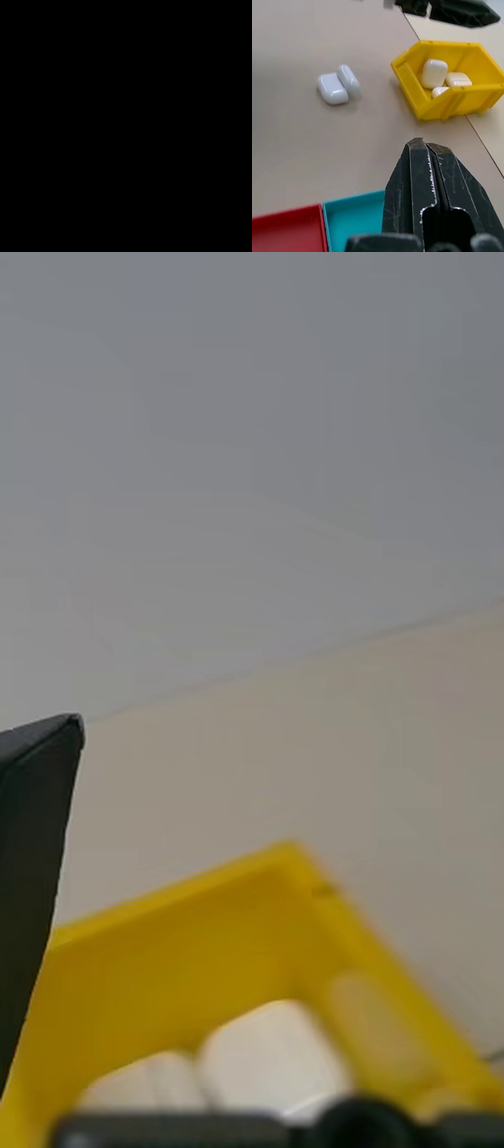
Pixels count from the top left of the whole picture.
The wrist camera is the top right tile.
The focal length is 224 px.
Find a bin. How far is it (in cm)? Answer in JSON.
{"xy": [451, 101], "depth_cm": 32.4}
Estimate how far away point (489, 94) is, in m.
0.36
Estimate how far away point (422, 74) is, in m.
0.38
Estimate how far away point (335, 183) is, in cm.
25.1
